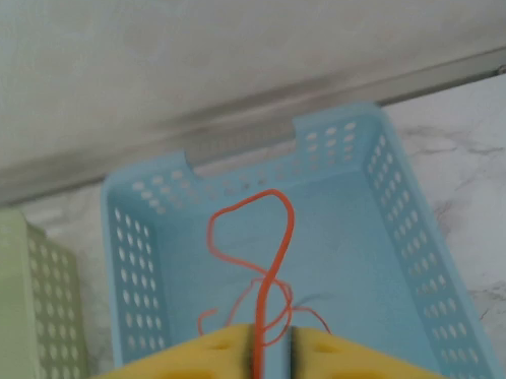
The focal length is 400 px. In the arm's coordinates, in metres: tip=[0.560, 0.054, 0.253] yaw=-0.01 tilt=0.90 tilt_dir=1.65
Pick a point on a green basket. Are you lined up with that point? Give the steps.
Green basket: at (14, 334)
Spot straight below the gripper: (305, 367)
Gap right in the image ≈ -0.239 m
Gap up in the image ≈ 0.023 m
Image right, in the arm's axes = (cos(yaw), sin(yaw)) = (cos(-0.01), sin(-0.01)) = (1.000, -0.010)
Image up, in the arm's axes = (-sin(yaw), cos(yaw)) = (0.010, 1.000)
Move = gap right × image right + gap up × image up = -0.239 × (1.000, -0.010) + 0.023 × (0.010, 1.000) = (-0.239, 0.025) m
Goal = tip + move = (0.560, 0.054) + (-0.239, 0.025) = (0.321, 0.079) m
Distance to move = √((-0.239)² + 0.025²) = 0.240 m
Lined up (within 0.02 m)? 0.240 ≥ 0.02, so no
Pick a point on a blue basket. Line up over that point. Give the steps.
Blue basket: at (369, 259)
Spot straight below the gripper: (305, 367)
Gap right in the image ≈ 0.054 m
Gap up in the image ≈ 0.081 m
Image right, in the arm's axes = (cos(yaw), sin(yaw)) = (cos(-0.01), sin(-0.01)) = (1.000, -0.010)
Image up, in the arm's axes = (-sin(yaw), cos(yaw)) = (0.010, 1.000)
Move = gap right × image right + gap up × image up = 0.054 × (1.000, -0.010) + 0.081 × (0.010, 1.000) = (0.055, 0.080) m
Goal = tip + move = (0.560, 0.054) + (0.055, 0.080) = (0.615, 0.134) m
Distance to move = √(0.055² + 0.080²) = 0.097 m
Lined up already (within 0.02 m)? 0.097 ≥ 0.02, so no
